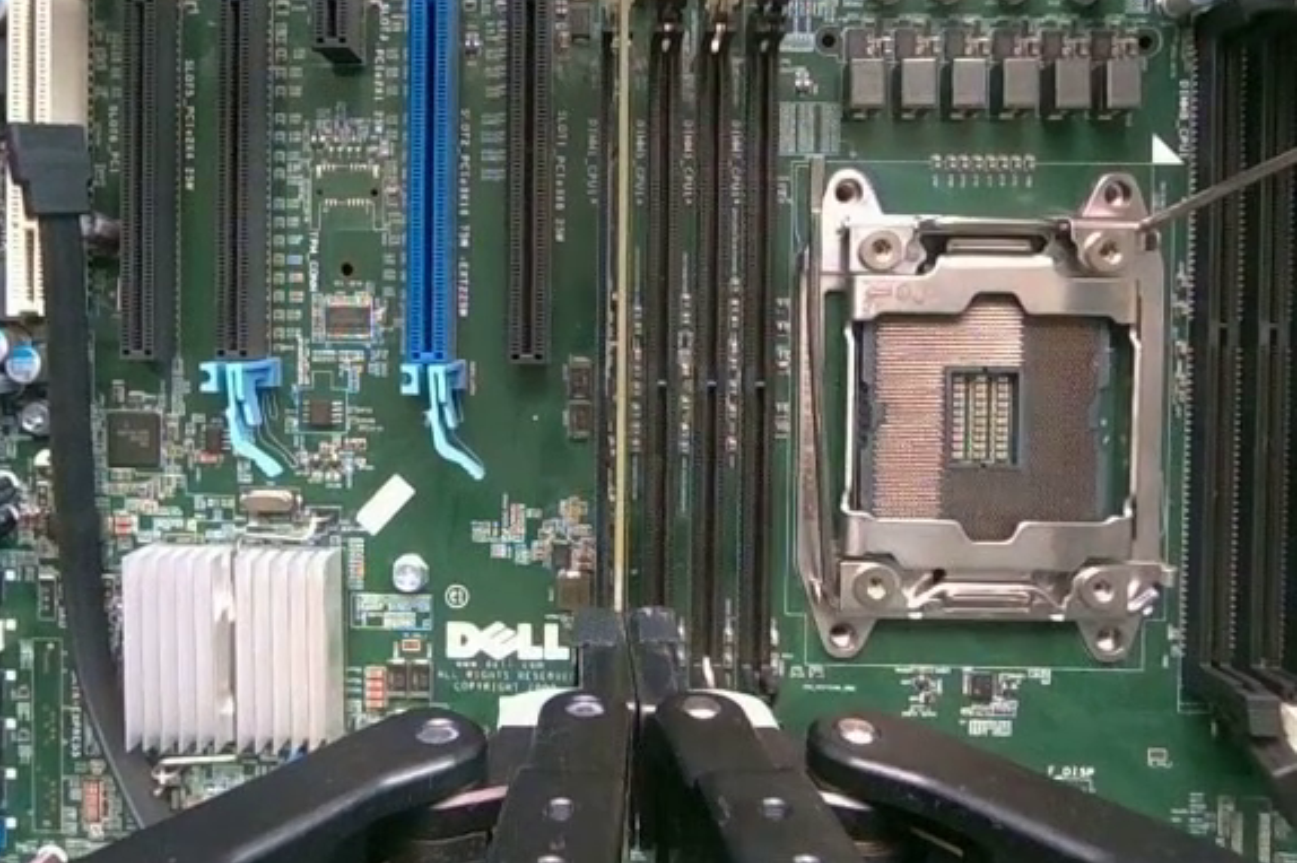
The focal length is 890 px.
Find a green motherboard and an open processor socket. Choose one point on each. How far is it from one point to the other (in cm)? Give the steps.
Green motherboard: at (349, 459), depth: about 19.3 cm
Open processor socket: at (993, 403), depth: about 18.6 cm
Gap across the image: about 13.7 cm
Depth gap = 19.3 - 18.6 = 0.7 cm
Distance = sqrt(gap across the image^2 + depth gap^2) = sqrt(13.7^2 + 0.7^2) = 13.7 cm
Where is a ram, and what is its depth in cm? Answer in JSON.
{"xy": [620, 301], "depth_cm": 18.5}
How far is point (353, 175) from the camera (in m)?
0.192
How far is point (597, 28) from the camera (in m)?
0.190
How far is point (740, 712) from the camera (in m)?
0.107
